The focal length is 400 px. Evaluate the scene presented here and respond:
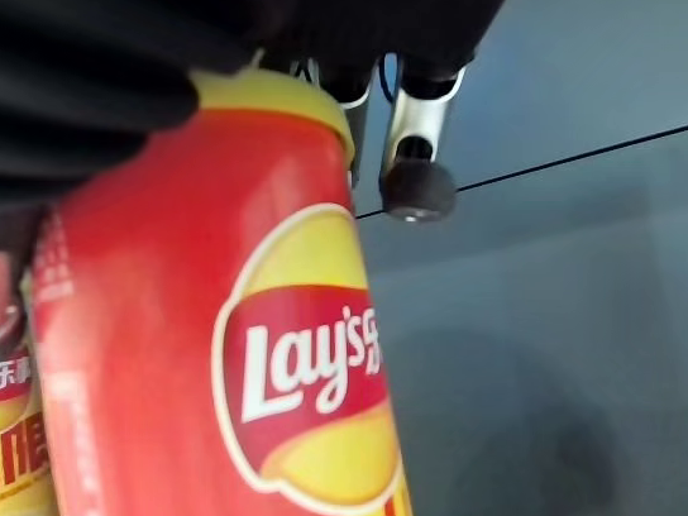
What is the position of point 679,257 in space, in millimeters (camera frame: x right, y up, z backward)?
(171, 0, -224)

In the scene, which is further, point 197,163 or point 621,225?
point 621,225

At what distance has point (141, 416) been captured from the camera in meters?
0.06

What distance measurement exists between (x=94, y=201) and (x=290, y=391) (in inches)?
1.76

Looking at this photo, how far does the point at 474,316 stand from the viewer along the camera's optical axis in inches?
10.00

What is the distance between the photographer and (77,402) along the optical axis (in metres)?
0.06

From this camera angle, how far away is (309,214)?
0.237ft

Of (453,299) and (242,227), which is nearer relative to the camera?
(242,227)

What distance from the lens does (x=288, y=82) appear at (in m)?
0.07

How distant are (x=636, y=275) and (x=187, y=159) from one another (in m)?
0.25

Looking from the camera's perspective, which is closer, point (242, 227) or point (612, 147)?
point (242, 227)

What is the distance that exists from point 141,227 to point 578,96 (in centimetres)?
25.8

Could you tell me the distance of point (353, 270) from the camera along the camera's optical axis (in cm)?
7.9

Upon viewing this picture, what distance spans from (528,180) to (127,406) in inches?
9.65

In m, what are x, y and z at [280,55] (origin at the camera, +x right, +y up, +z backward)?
(-0.013, 0.041, -0.081)

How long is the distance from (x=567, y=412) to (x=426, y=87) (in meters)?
0.21

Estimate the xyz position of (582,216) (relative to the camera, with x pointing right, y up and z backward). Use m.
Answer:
(0.131, 0.023, -0.239)

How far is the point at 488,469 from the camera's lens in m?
0.25

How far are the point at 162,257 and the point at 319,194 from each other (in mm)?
30

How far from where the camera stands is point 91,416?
6.1cm

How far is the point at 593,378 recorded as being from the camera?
0.23 meters
